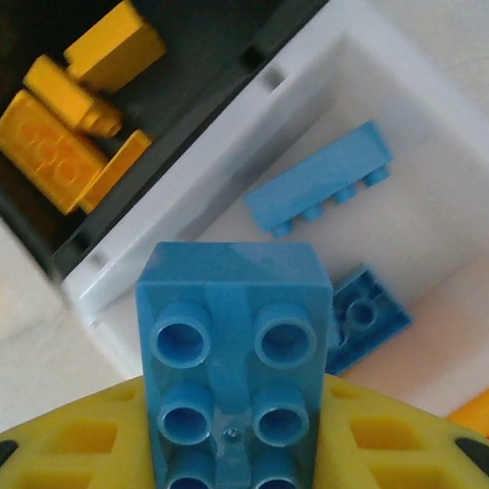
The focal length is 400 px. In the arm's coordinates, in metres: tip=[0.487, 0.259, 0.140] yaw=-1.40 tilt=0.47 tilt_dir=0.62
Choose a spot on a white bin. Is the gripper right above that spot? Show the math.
White bin: at (181, 218)
Where the gripper would land: (232, 396)
Gap right in the image ≈ -0.035 m
Gap up in the image ≈ 0.045 m
Image right, in the arm's axes = (cos(yaw), sin(yaw)) = (cos(-1.40), sin(-1.40)) = (0.170, -0.985)
Image up, in the arm's axes = (-sin(yaw), cos(yaw)) = (0.985, 0.170)
Move = gap right · image right + gap up · image up = -0.035 · (0.170, -0.985) + 0.045 · (0.985, 0.170) = (0.038, 0.042) m
New position = tip + move = (0.487, 0.259) + (0.038, 0.042) = (0.525, 0.301) m
Length of the move = √(0.038² + 0.042²) = 0.057 m
Lined up (within 0.02 m)? 0.057 ≥ 0.02, so no
